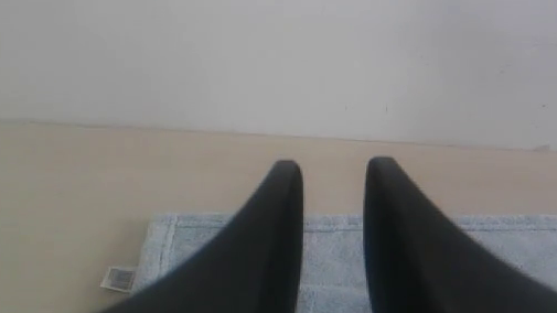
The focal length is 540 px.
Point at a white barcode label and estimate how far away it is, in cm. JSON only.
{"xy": [119, 278], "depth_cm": 41.9}
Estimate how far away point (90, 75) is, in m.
0.641
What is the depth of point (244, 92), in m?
0.656
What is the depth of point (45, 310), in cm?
38.4
